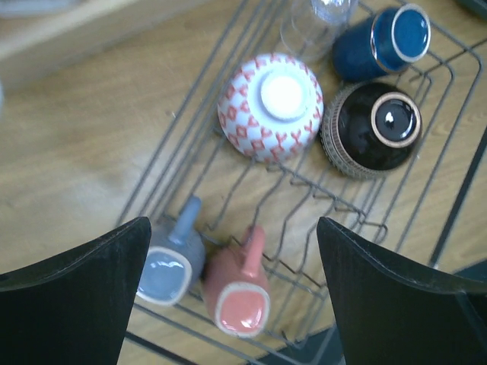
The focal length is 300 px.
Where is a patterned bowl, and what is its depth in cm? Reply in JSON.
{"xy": [271, 106], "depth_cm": 27.5}
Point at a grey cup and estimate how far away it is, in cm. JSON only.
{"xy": [175, 261], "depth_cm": 22.9}
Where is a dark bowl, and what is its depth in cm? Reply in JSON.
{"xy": [370, 125], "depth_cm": 28.8}
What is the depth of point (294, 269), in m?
0.36
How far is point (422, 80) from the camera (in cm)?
39.1
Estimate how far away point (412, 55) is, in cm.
28.0
